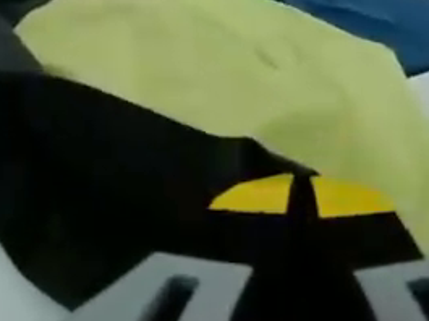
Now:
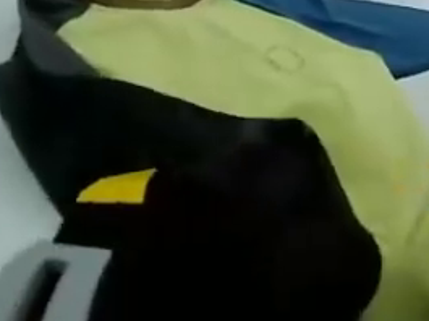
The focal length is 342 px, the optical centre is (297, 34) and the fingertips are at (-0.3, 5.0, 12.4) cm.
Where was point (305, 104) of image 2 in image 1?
[299, 107]
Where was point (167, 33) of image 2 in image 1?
[144, 22]
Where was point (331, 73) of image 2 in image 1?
[332, 70]
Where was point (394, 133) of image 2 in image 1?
[403, 140]
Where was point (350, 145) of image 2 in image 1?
[350, 153]
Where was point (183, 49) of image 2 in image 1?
[161, 42]
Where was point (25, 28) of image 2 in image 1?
out of view
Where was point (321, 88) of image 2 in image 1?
[319, 87]
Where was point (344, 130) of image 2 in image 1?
[343, 137]
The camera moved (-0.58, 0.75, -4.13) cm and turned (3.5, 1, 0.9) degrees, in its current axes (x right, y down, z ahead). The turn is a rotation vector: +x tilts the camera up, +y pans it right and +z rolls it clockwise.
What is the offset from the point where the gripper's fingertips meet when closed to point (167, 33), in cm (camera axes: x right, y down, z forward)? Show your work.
In image 1: (144, 22)
Lens distortion: too large to triangulate
Estimated depth ~ 25.1 cm
Right of the camera ~ -10.1 cm
Down from the camera ~ -0.1 cm
Offset = (right, down, depth) - fingertips = (-10.1, -0.1, 25.1) - (-0.3, 5.0, 12.4) = (-9.8, -5.1, 12.7) cm
Is that point where the fingertips would close? no
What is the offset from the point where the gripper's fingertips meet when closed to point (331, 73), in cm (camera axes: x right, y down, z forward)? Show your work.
In image 1: (332, 70)
Lens distortion: small
Corrected for the turn = (332, 70) rotated by (-3.5, -1, -0.9) degrees = (327, 91)
Shift in y = 91 - 73 = 18 px
Pixels from centre = 91 - 34 = 57 px
Depth = (focal length * move down - pixels from centre * move ahead) / shift = (342 * 0.75 - 57 * (-4.13)) / 18 = (256.5 - (-235.41)) / 18 = 491.91 / 18 = 27.3 cm
Right of the camera = (x - centre x) * depth / focal length = (331 - 297) * 27.3 / 342 = 2.7 cm
Down from the camera = (y - centre y) * depth / focal length = (73 - 34) * 27.3 / 342 = 3.1 cm
Offset = (right, down, depth) - fingertips = (2.7, 3.1, 27.3) - (-0.3, 5.0, 12.4) = (3.0, -1.9, 14.9) cm
Is that point where the fingertips would close? no
